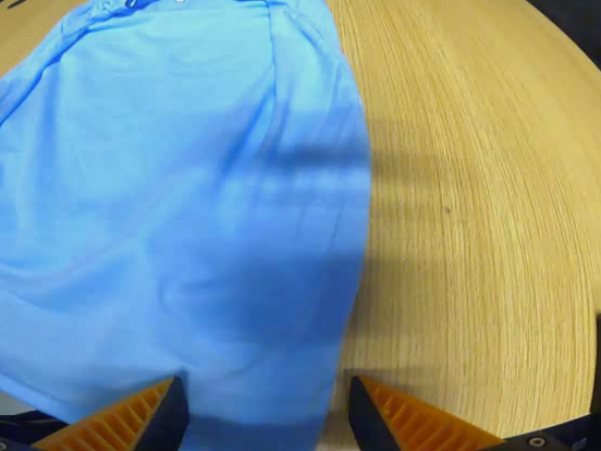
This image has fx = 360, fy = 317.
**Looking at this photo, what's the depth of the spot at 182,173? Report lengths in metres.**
The camera is 0.165m from the spot at 182,173.

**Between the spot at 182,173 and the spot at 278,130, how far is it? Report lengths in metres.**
My estimate is 0.057m.

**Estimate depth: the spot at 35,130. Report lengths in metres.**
0.176m from the camera.

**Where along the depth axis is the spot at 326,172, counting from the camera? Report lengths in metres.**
The spot at 326,172 sits about 0.169m away.

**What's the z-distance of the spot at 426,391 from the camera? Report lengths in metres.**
0.128m.

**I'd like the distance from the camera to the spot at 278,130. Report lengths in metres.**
0.180m.

